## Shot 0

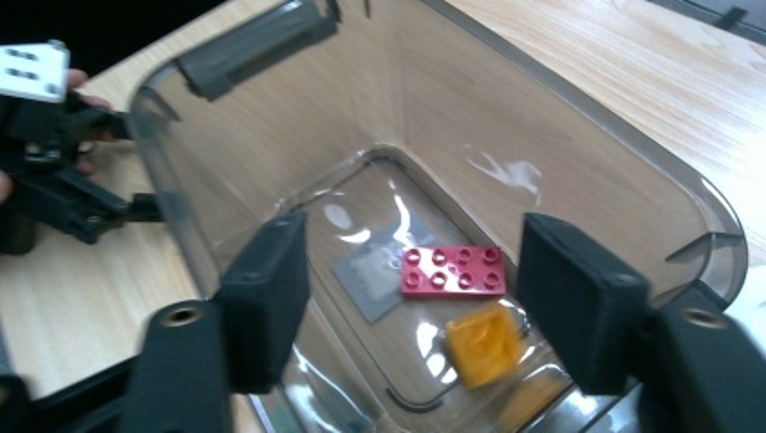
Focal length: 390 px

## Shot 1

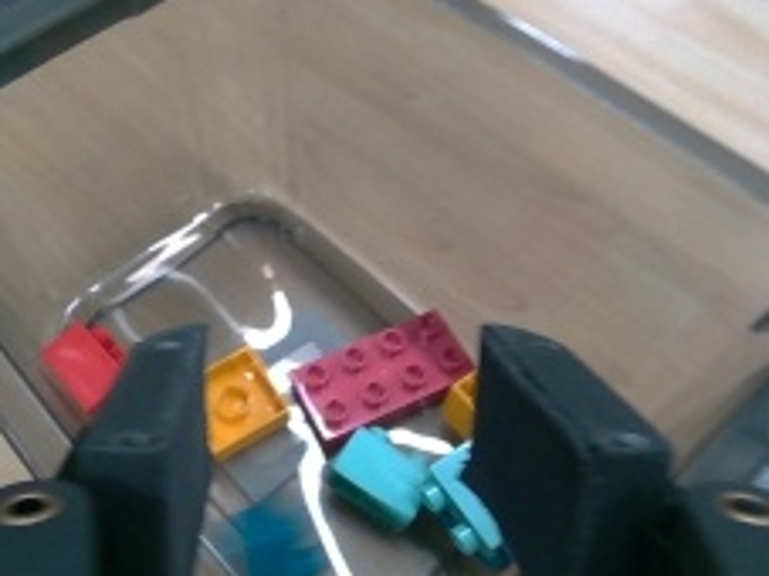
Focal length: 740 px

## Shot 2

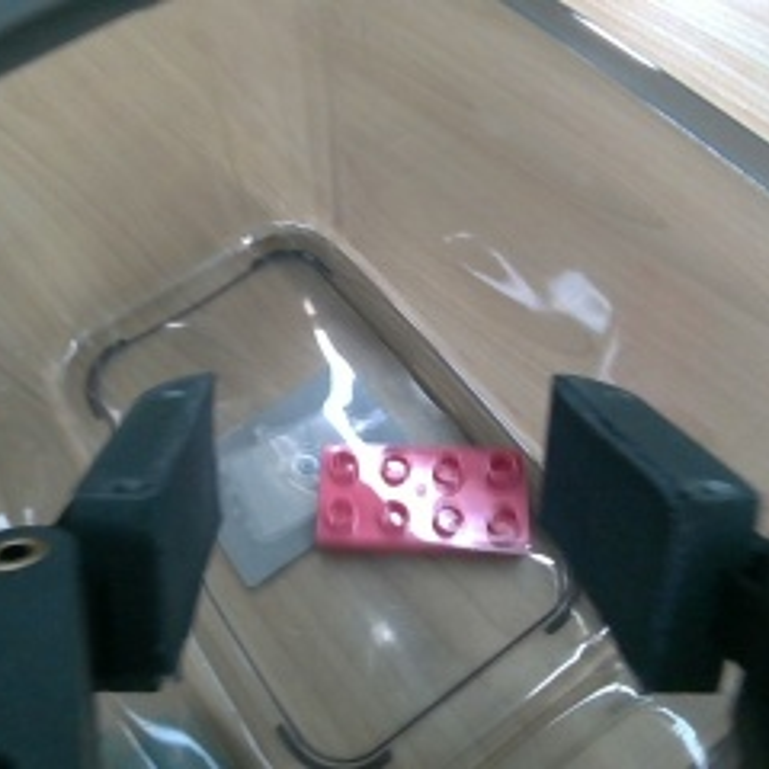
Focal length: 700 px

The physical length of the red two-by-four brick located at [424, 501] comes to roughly 6.2 cm.
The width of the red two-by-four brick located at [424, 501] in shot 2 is 3.1 cm.
